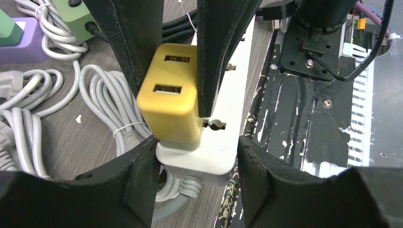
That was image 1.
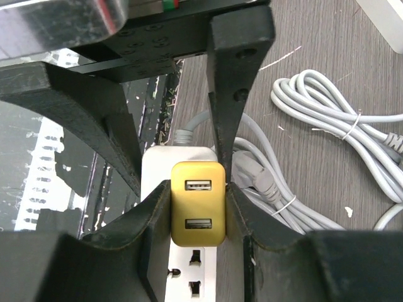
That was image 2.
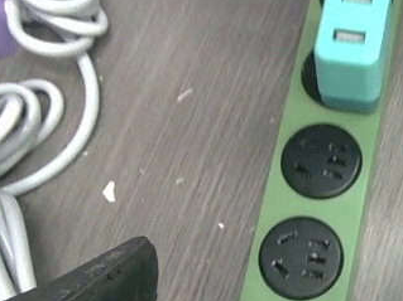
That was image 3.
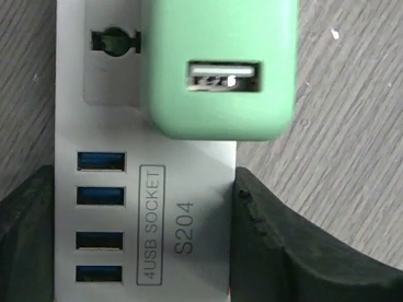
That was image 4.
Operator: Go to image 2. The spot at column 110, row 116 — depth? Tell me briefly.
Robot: 14.6 cm.
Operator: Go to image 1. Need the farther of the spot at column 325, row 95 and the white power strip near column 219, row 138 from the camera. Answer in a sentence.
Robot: That's the spot at column 325, row 95.
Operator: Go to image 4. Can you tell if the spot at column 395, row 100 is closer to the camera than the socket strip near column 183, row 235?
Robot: No.
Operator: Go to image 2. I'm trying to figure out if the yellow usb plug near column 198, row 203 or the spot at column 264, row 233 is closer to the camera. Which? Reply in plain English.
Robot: The spot at column 264, row 233, by the look of it.
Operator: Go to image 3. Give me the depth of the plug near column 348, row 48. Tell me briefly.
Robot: Approximately 20.4 cm.
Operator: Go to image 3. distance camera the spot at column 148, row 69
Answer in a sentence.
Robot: Its depth is about 31.9 cm.
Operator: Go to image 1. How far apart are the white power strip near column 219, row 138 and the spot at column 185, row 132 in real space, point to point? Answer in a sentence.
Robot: They're about 2.9 cm apart.
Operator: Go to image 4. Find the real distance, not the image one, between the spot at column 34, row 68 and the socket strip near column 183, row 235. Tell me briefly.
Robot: Roughly 7.0 cm.
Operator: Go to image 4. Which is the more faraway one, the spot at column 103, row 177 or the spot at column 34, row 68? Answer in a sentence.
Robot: It would be the spot at column 34, row 68.
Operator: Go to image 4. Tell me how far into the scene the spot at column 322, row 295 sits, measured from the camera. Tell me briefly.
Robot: About 6.6 cm from the camera.
